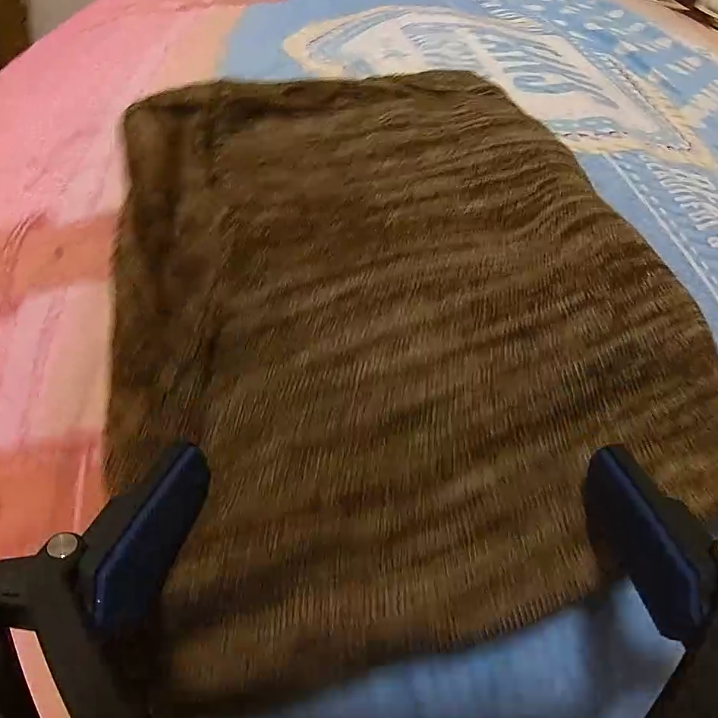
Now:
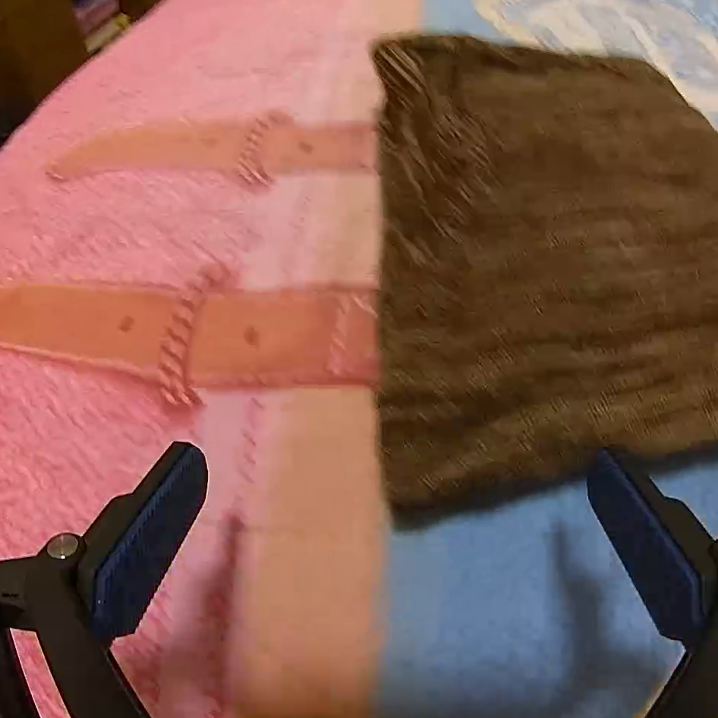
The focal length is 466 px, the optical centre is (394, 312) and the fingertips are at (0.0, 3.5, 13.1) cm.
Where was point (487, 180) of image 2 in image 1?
[227, 284]
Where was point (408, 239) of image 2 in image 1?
[123, 394]
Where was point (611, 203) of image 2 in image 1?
[402, 278]
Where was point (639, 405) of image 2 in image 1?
[451, 575]
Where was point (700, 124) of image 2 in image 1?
[538, 137]
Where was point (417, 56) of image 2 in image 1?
[167, 119]
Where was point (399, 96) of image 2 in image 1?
[132, 178]
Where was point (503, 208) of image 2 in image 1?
[243, 325]
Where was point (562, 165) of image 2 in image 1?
[334, 236]
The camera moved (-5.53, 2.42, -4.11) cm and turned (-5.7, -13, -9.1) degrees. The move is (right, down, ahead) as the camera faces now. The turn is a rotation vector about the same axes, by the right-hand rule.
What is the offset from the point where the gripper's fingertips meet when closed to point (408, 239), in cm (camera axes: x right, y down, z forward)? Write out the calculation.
Match in image 1: (123, 394)
Lens distortion: too large to triangulate
Depth ≈ 17.3 cm
Right of the camera = (x - centre x) * depth / focal length = (408 - 394) * 17.3 / 466 = 0.5 cm
Down from the camera = (y - centre y) * depth / focal length = (239 - 312) * 17.3 / 466 = -2.7 cm
From the fingertips = (right, down, depth) - fingertips = (0.5, -2.7, 17.3) - (0.0, 3.5, 13.1) = (0.5, -6.2, 4.2) cm
Between the fingers? no
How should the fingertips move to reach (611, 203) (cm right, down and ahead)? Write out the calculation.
Match in image 1: (402, 278)
Lens distortion: too large to triangulate
Depth ≈ 18.0 cm
Right of the camera ≈ 9.2 cm
Down from the camera ≈ -4.7 cm
From the fingertips = (right, down, depth) - fingertips = (9.2, -4.7, 18.0) - (0.0, 3.5, 13.1) = (9.2, -8.2, 4.9) cm
Between the fingers? no
